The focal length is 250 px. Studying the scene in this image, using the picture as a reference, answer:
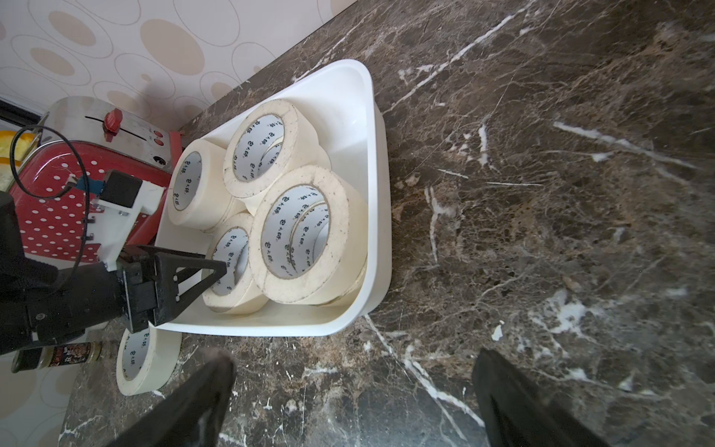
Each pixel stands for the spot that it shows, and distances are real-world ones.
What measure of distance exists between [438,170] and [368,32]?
24.1 centimetres

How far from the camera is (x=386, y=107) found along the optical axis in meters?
0.31

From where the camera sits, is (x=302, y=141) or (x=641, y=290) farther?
(x=302, y=141)

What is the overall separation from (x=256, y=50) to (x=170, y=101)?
0.875 feet

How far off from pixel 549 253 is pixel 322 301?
0.591 feet

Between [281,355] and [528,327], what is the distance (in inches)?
9.69

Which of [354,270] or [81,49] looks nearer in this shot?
[354,270]

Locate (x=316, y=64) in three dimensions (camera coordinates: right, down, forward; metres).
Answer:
(-0.064, -0.236, 0.403)

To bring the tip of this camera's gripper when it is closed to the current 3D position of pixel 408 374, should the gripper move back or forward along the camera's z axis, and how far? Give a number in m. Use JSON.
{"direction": "forward", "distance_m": 0.120}

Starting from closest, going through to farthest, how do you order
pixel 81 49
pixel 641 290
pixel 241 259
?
1. pixel 641 290
2. pixel 241 259
3. pixel 81 49

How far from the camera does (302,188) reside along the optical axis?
0.767ft

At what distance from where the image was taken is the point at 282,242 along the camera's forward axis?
0.26 m

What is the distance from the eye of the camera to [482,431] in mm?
181

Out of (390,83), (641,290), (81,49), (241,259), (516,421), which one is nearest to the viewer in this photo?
(516,421)

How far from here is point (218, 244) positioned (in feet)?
1.11

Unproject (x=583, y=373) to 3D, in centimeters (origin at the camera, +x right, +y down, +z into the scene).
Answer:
(14.9, 9.2, 16.3)

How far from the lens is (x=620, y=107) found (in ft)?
0.62

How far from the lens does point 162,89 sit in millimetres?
571

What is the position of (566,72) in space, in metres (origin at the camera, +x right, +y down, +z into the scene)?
(0.181, -0.120, 0.215)

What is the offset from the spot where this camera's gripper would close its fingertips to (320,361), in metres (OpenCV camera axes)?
(-0.038, 0.085, 0.166)

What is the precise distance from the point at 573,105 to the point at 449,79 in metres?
0.12

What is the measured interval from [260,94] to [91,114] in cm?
27.6

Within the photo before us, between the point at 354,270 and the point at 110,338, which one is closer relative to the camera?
the point at 354,270

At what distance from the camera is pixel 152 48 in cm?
49.3

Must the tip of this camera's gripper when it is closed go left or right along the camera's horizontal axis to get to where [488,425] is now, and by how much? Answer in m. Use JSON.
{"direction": "right", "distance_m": 0.045}

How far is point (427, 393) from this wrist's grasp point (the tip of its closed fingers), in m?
0.15

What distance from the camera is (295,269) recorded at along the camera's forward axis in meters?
0.25
